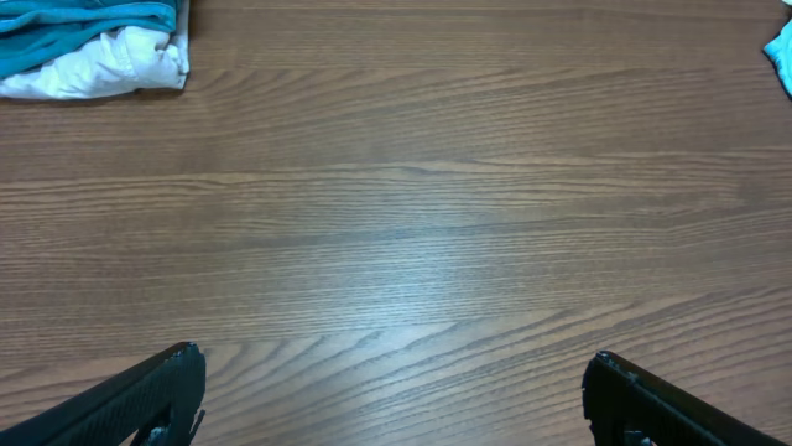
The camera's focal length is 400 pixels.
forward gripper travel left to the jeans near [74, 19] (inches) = 12.8
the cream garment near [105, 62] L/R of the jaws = left
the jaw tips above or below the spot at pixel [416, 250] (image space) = below
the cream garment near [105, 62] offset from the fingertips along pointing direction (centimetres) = 31.4
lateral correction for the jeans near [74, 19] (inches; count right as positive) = -11.3
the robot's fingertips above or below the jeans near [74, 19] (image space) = below
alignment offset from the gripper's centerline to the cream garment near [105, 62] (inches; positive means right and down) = -10.3, -1.8
